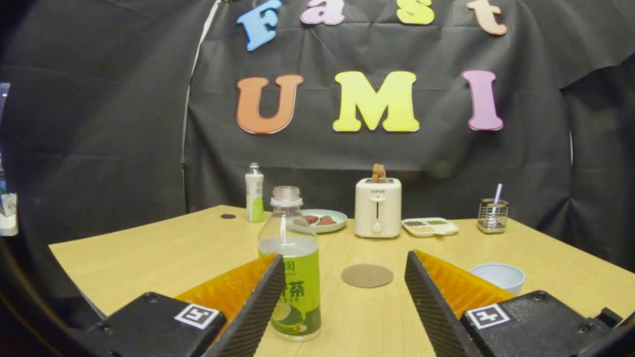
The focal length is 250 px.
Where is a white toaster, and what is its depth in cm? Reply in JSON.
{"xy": [378, 207], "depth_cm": 62.1}
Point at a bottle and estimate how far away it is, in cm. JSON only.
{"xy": [291, 263], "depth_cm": 19.3}
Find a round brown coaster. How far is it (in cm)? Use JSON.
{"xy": [367, 275], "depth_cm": 37.9}
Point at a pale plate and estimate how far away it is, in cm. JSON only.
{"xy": [338, 223], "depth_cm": 70.3}
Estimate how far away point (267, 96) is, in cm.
100.9
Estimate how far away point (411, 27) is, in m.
0.945
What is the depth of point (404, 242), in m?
0.580
